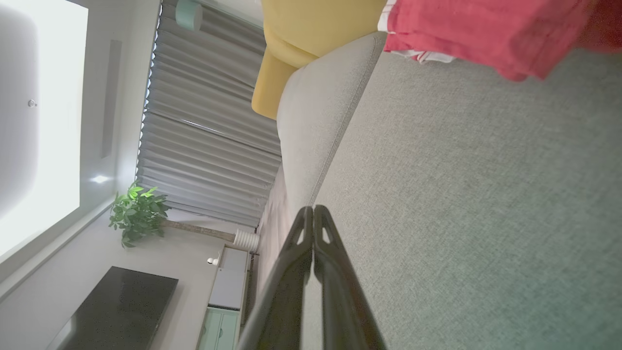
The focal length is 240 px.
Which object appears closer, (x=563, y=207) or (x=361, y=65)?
(x=563, y=207)

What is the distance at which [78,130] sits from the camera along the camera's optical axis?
97.81 inches

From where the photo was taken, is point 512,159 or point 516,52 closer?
point 516,52

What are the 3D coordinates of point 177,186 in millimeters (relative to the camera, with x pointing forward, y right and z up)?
(3811, -2137, 131)

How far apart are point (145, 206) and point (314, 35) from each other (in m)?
3.118

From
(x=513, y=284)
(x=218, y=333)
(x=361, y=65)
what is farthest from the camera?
(x=218, y=333)

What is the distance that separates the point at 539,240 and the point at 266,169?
12.742 feet

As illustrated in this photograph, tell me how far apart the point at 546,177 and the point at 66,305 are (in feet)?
10.785

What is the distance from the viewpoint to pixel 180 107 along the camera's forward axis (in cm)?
334.8

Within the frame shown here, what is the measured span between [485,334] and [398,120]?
0.192 metres

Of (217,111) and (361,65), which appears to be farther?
(217,111)

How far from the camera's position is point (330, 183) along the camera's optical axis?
382 millimetres

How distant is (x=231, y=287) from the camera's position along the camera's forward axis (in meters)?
2.582

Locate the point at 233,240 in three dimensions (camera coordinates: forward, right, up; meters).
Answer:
(3.570, -1.167, -0.683)

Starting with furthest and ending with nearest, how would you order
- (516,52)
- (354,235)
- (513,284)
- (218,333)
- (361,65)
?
1. (218,333)
2. (361,65)
3. (354,235)
4. (513,284)
5. (516,52)

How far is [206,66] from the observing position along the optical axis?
10.468 feet

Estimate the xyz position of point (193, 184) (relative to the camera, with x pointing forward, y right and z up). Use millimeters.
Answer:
(3839, -1890, 155)

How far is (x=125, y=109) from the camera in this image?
3121 millimetres

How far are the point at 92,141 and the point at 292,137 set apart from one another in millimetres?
3142

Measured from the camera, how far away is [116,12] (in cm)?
244.2

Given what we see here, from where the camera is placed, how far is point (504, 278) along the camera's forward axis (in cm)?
11.9

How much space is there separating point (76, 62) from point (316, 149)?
297.8 centimetres

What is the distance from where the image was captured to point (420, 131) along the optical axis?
0.204 metres
